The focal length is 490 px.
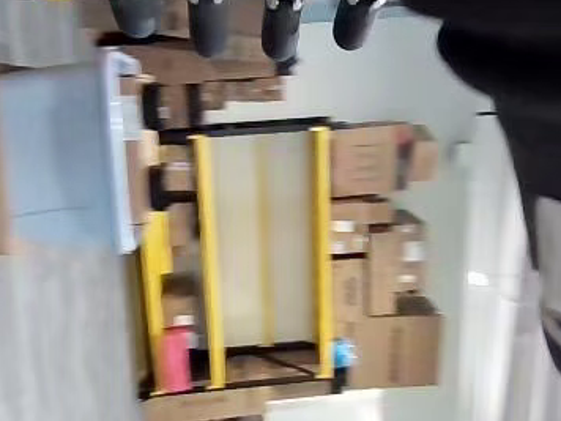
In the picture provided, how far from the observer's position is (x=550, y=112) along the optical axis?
84 millimetres

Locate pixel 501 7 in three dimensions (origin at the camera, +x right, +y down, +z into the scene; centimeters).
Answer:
(3.2, -3.0, 7.2)

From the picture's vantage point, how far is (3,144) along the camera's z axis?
3.581ft

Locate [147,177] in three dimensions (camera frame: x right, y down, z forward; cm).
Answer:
(-33.0, -8.3, 118.1)

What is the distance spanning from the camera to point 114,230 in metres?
1.15

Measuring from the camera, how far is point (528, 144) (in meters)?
0.10

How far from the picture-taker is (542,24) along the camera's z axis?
7.1cm

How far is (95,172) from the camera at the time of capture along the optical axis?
1.12 metres

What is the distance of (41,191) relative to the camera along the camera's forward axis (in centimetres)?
112.1

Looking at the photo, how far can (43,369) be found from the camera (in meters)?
1.63

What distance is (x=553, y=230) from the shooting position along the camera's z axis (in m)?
0.15

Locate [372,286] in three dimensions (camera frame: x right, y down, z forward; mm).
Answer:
(537, 441, 2957)
